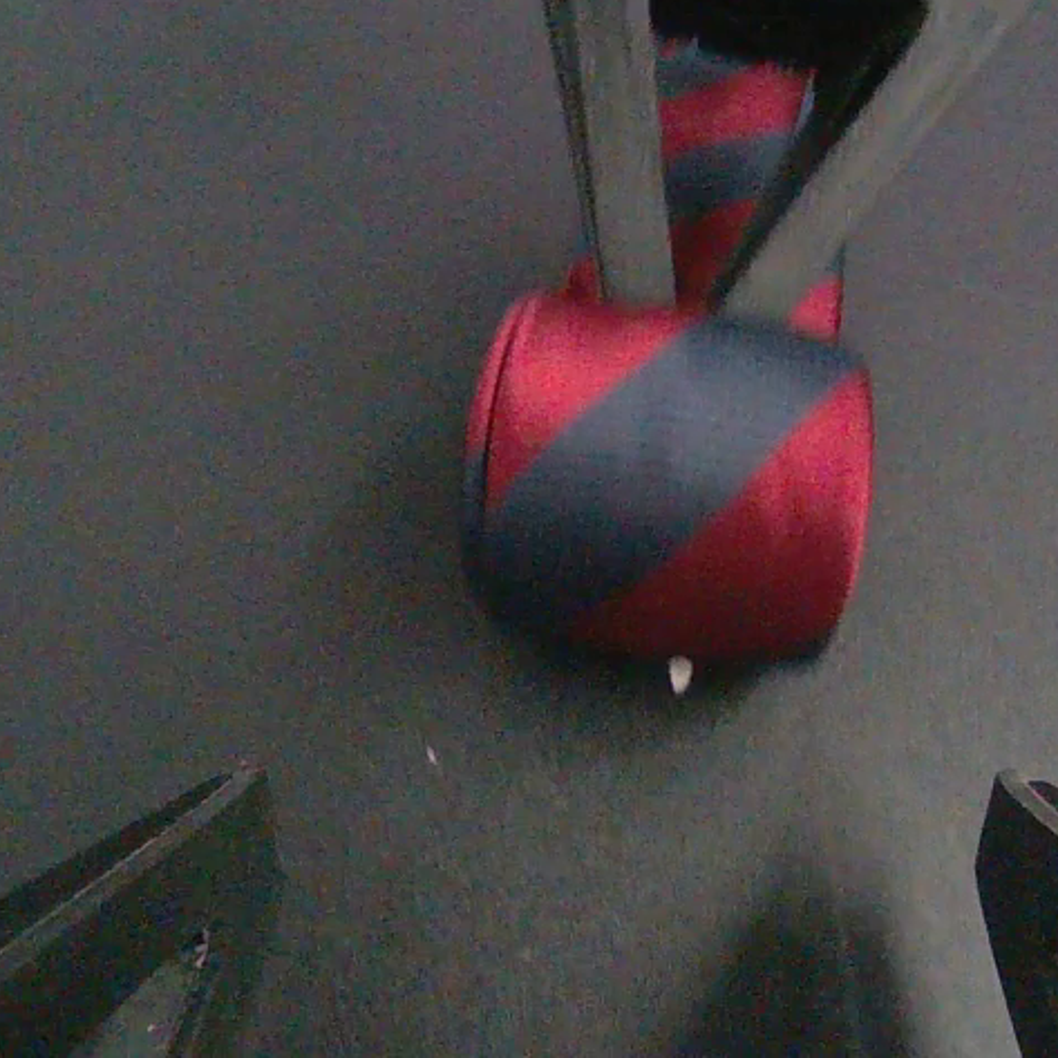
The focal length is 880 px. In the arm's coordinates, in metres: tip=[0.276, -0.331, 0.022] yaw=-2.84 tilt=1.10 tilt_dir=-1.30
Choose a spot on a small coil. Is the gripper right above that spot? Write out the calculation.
Small coil: at (667, 511)
Going straight down, the gripper lands at: (618, 893)
Offset right in the picture ≈ 0.003 m
Offset up in the picture ≈ 0.034 m
Picture right, in the arm's axes = (cos(yaw), sin(yaw)) = (cos(-2.84), sin(-2.84)) = (-0.955, -0.297)
Picture up, in the arm's axes = (-sin(yaw), cos(yaw)) = (0.297, -0.955)
Move = offset right × picture right + offset up × picture up = 0.003 × (-0.955, -0.297) + 0.034 × (0.297, -0.955) = (0.007, -0.033) m
New position = tip + move = (0.276, -0.331) + (0.007, -0.033) = (0.283, -0.364) m
Length of the move = √(0.007² + (-0.033)²) = 0.034 m
Lined up (within 0.02 m)? 0.034 ≥ 0.02, so no
